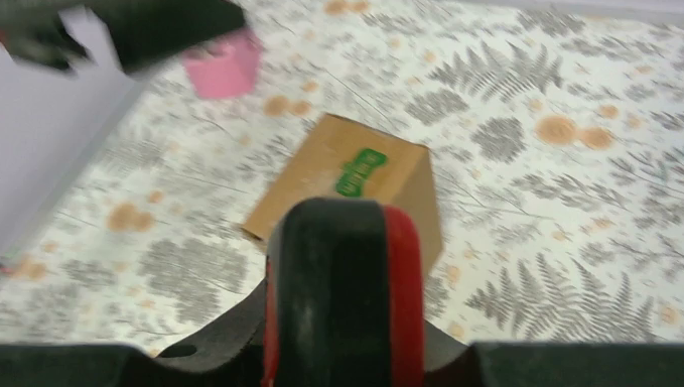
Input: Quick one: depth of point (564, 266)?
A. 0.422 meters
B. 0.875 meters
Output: A
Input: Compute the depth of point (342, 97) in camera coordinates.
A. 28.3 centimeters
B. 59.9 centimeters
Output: B
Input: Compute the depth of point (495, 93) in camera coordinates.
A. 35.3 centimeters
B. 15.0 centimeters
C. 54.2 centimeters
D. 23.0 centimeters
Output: C
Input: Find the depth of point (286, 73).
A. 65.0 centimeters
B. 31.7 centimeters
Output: A
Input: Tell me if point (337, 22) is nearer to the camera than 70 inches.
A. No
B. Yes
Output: B
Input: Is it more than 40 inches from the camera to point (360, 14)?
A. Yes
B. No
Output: B
